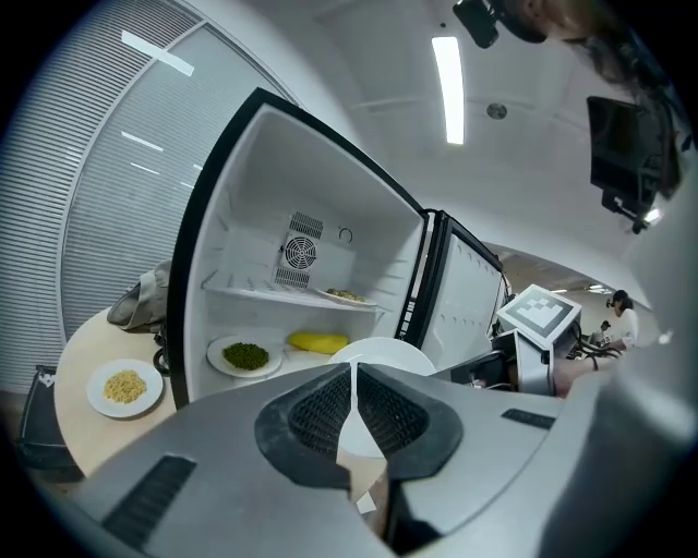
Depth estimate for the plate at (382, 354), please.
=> 195 mm
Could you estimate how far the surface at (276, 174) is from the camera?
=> 271 mm
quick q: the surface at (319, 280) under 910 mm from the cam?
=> yes
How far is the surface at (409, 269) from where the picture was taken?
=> 357 mm
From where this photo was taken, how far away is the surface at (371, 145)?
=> 2060 mm
